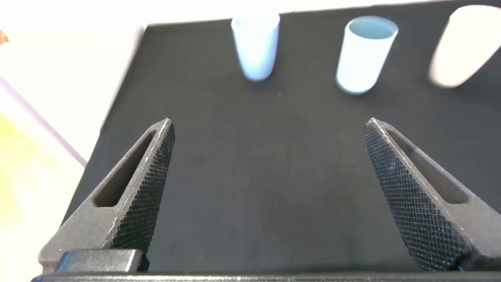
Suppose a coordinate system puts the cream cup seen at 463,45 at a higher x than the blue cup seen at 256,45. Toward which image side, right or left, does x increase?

Right.

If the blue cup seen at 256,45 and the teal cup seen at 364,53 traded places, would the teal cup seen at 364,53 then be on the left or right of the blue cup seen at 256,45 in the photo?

Left.

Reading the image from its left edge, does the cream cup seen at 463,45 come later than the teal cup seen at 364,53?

Yes.

